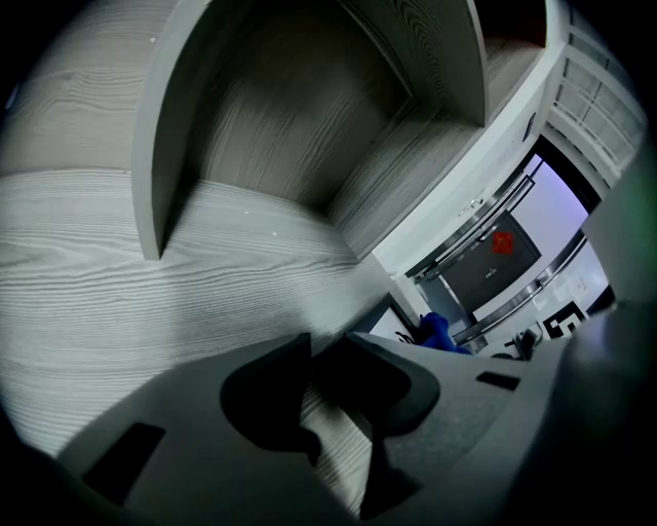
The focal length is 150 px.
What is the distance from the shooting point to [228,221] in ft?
0.437

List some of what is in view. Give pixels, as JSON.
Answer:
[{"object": "cloth", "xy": [436, 332]}]

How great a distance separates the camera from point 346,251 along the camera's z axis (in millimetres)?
241

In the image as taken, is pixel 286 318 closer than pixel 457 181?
Yes

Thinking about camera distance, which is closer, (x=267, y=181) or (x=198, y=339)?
(x=198, y=339)

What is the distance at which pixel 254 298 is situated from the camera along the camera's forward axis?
0.102m

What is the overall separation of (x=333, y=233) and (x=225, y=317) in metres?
0.205

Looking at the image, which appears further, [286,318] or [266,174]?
[266,174]

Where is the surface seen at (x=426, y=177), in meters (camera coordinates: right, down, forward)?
(0.132, -0.115, 0.173)

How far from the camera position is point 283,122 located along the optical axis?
0.479 feet

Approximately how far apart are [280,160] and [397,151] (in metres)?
0.175

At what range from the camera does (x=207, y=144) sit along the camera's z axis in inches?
4.75

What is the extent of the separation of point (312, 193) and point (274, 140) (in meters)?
0.111

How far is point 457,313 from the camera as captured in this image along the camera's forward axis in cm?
226.8

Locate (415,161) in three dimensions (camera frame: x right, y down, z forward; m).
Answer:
(0.124, -0.144, 0.181)

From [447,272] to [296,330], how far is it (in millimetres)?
3227

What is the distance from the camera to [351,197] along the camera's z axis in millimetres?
259

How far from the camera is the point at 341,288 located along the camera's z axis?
169 mm
